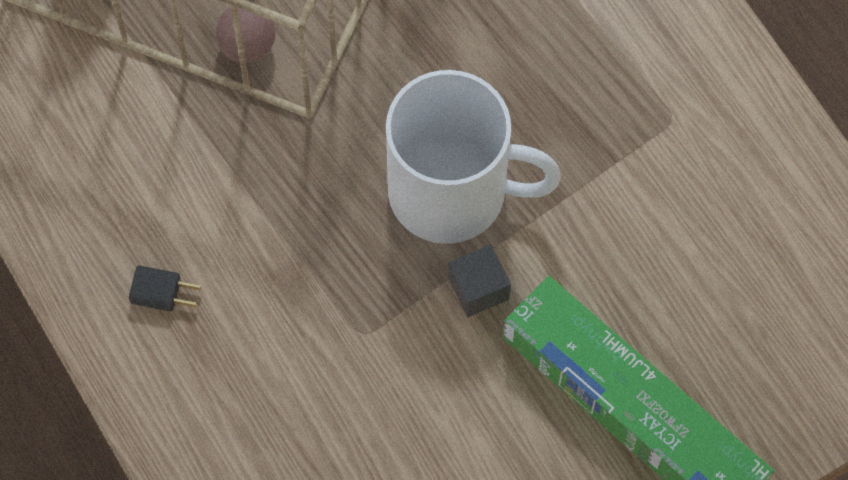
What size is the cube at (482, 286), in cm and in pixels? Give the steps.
Real size ~ 4.0 cm
Endpoints: (467, 255), (492, 306)
Size in the image = sqrt((492 - 467)**2 + (306 - 255)**2) = 57 px
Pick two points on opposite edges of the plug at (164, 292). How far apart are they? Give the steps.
Real size ~ 2.7 cm
Endpoints: (161, 309), (169, 271)
Size in the image = sqrt((169 - 161)**2 + (309 - 271)**2) = 39 px
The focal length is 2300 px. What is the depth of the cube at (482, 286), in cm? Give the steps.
Distance from the camera = focal length * real size / size in the image = 2300 * 4.0 / 57 = 161.4 cm
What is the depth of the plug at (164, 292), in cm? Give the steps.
Distance from the camera = focal length * real size / size in the image = 2300 * 2.7 / 39 = 159.2 cm
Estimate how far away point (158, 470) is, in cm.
154.3
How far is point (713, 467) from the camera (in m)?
1.51
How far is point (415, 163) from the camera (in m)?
1.62
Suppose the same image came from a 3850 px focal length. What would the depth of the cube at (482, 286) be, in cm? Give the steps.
Distance from the camera = focal length * real size / size in the image = 3850 * 4.0 / 57 = 270.2 cm
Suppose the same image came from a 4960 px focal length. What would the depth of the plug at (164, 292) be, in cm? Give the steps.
Distance from the camera = focal length * real size / size in the image = 4960 * 2.7 / 39 = 343.4 cm
